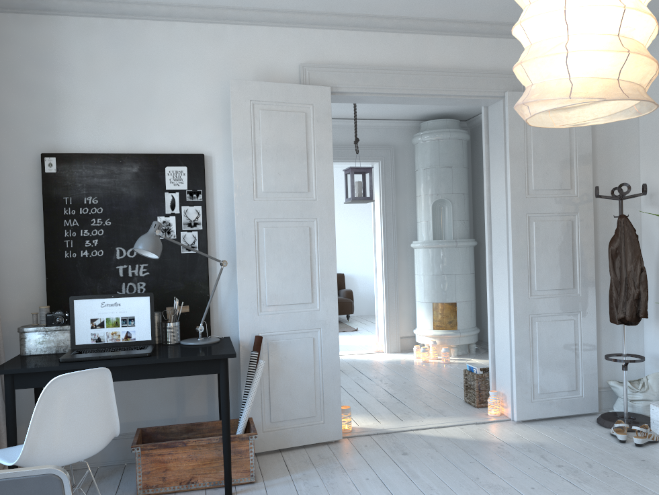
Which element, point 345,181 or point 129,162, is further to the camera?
point 345,181

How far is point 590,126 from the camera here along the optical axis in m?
4.34

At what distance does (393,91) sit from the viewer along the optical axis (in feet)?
13.4

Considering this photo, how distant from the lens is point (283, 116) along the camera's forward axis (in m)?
3.81

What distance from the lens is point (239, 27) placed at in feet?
12.7

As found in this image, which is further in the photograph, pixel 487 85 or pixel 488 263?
pixel 488 263

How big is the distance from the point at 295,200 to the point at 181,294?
938 millimetres

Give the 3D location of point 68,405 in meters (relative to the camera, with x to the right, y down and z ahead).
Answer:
(-1.07, 0.64, 2.43)

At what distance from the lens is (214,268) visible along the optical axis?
3831 mm

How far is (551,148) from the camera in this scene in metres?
4.27

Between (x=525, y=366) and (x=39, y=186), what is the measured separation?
3.42 meters

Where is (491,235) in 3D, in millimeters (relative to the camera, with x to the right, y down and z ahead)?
(1239, -90, 4548)

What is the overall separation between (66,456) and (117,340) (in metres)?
0.95

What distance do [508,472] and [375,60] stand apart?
108 inches

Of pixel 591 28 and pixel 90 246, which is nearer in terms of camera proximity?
pixel 591 28

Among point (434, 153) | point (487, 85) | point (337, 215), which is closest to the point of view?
point (487, 85)

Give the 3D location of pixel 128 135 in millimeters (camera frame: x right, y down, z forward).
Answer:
(-1247, -694, 3728)

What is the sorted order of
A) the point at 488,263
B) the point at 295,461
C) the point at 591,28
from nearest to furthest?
the point at 591,28
the point at 295,461
the point at 488,263

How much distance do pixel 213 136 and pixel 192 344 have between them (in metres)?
1.34

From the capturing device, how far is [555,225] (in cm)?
427

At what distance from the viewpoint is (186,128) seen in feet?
12.5

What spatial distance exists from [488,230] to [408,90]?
1242 mm

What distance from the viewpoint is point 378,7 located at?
384 cm
